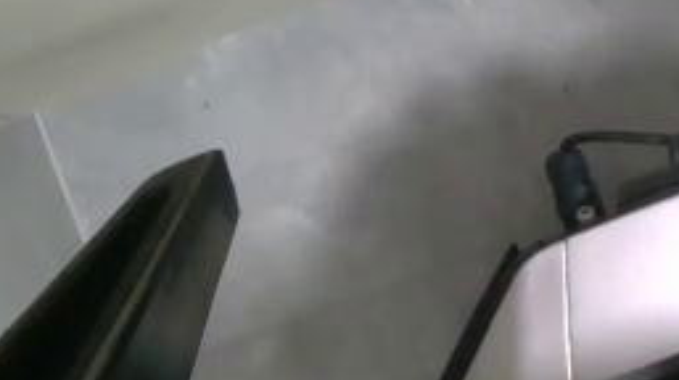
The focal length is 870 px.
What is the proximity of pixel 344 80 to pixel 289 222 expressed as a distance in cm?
12.9

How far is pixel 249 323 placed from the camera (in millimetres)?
744

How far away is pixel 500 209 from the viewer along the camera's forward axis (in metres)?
0.719

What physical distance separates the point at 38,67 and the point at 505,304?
0.340 metres

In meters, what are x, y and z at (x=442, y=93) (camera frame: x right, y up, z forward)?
(0.089, 0.081, 0.730)

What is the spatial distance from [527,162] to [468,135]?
0.177 feet

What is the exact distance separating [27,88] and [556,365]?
16.11 inches

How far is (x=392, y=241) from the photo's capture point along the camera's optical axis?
73.1 cm

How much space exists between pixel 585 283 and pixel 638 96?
11.33 inches

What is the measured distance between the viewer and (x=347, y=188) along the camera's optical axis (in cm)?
73.8

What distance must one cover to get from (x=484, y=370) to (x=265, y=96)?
34.8 centimetres

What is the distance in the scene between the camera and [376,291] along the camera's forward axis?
731 millimetres

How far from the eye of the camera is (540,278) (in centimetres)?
48.1

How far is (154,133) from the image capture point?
2.494 feet

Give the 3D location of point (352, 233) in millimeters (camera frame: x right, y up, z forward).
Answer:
(14, -37, 736)

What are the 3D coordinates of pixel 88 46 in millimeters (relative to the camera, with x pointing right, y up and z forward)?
(-157, 92, 597)

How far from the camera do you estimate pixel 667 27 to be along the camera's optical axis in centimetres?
70.2

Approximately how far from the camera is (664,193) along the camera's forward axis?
0.473m

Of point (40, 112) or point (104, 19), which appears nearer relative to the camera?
point (104, 19)
